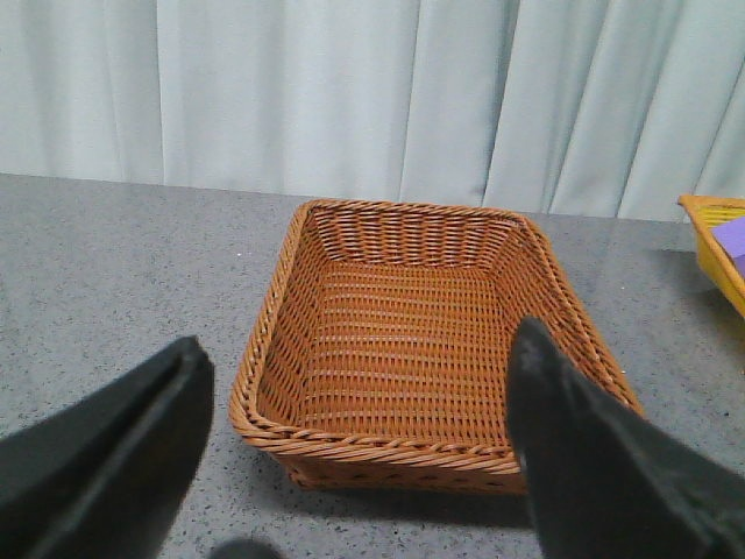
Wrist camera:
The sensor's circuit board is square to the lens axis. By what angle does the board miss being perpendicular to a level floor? 30 deg
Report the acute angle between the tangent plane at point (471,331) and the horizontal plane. 0 deg
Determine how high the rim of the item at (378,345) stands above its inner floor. 6 cm
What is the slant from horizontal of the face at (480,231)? 74 deg
